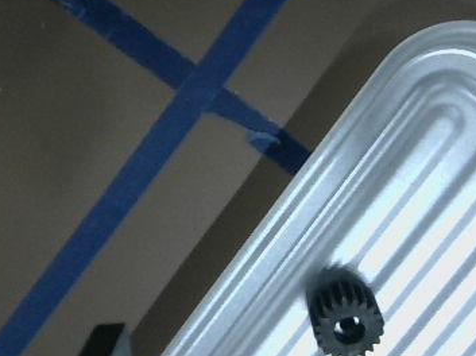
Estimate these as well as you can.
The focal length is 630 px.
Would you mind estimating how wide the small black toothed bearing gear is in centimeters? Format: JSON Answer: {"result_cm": 2.0}
